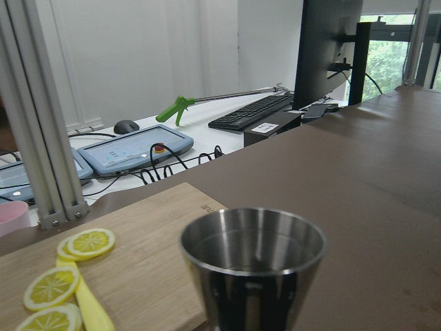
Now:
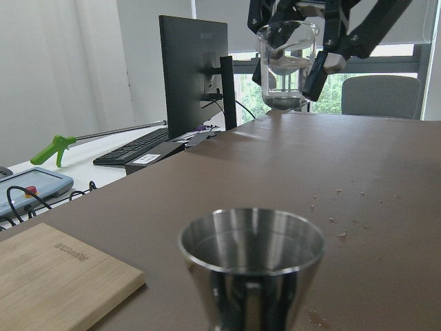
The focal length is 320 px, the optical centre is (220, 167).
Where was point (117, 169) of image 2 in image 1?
[233, 134]
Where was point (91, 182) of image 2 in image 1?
[216, 146]
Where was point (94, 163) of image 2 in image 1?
[209, 125]
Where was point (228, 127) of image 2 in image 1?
[352, 101]
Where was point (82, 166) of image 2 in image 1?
[198, 127]
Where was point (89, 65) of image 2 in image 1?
[202, 26]
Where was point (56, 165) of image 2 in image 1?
[175, 123]
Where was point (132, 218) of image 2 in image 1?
[265, 189]
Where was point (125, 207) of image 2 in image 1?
[256, 177]
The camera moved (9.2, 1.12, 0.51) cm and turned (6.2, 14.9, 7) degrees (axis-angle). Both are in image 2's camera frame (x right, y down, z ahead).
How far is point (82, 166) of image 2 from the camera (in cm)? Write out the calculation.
In image 1: (198, 127)
Lens distortion: small
With the camera's turn undone = (198, 127) rotated by (-6.2, -14.9, -7) degrees = (109, 169)
Parallax in x = 109 − 82 = 27 px
Pixels from centre = 109 − 220 = -111 px
Depth = (focal length × move right − pixels from centre × move ahead) ÷ parallax = (320 × 9.2 − (-111) × 0.51) ÷ 27 = (2944 − (-56.61)) ÷ 27 = 3000.61 ÷ 27 = 111.1 cm
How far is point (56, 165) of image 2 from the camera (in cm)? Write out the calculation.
In image 1: (175, 123)
Lens distortion: small
With the camera's turn undone = (175, 123) rotated by (-6.2, -14.9, -7) degrees = (82, 168)
Parallax in x = 82 − 56 = 26 px
Pixels from centre = 82 − 220 = -138 px
Depth = (focal length × move right − pixels from centre × move ahead) ÷ parallax = (320 × 9.2 − (-138) × 0.51) ÷ 26 = (2944 − (-70.38)) ÷ 26 = 3014.38 ÷ 26 = 115.9 cm
